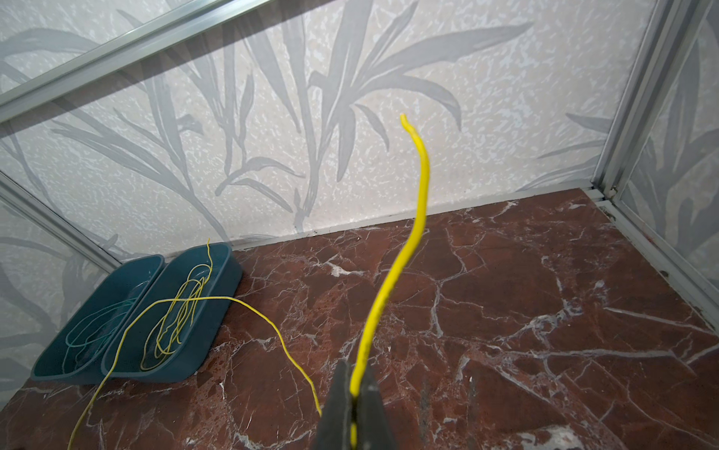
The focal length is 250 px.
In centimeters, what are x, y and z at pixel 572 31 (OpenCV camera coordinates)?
(29.8, -24.6, 34.1)

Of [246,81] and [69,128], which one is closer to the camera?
[246,81]

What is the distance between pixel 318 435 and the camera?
0.062 metres

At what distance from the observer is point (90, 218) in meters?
0.641

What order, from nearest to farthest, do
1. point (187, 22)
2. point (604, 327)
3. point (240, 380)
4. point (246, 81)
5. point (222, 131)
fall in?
point (604, 327), point (187, 22), point (240, 380), point (246, 81), point (222, 131)

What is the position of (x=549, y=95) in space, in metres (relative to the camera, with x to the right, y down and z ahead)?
(0.308, -0.190, 0.391)

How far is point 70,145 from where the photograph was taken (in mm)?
509

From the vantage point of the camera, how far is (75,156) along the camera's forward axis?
1.721 feet

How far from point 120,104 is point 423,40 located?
0.523m

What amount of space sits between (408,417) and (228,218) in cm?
52.9

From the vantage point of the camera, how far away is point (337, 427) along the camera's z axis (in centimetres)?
6.4

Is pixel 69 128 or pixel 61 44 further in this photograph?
pixel 69 128

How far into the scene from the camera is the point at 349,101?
16.59 inches

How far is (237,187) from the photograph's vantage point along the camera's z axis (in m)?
0.549

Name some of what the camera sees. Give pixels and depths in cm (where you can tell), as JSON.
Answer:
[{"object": "yellow cable", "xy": [424, 183]}, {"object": "back wall", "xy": [486, 97], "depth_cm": 40.0}]

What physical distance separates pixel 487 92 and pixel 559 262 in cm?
26.1

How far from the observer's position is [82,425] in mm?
416

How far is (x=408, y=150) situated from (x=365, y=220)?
6.72 inches
